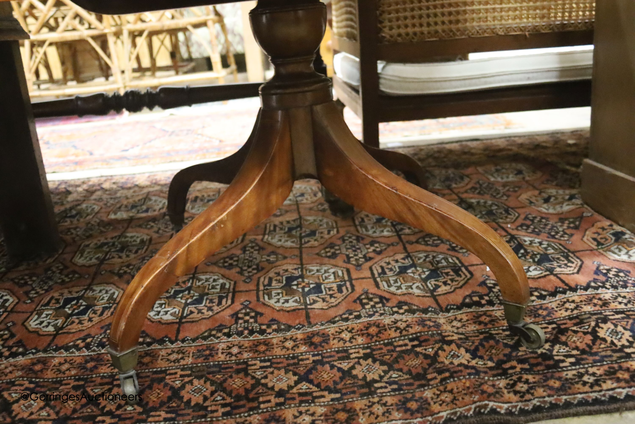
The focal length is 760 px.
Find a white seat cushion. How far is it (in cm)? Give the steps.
Position in the image: (474, 70)
Edge pixels: (341, 78), (592, 65)
Span in pixels = sqrt((592 - 341)^2 + (78 - 65)^2) = 251 px
Physical span: about 58.0 cm
Depth = focal length * physical span / span in pixels = 760 * 58.0 / 251 = 175.6 cm
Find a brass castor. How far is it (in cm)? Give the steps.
Position in the image: (127, 372)
Edge pixels: (122, 352), (133, 404)
Span in pixels = sqrt((133 - 122)^2 + (404 - 352)^2) = 53 px
Physical span: about 7.8 cm
Depth = focal length * physical span / span in pixels = 760 * 7.8 / 53 = 111.8 cm
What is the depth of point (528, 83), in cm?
177.7
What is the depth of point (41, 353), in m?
1.208
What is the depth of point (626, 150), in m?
1.463
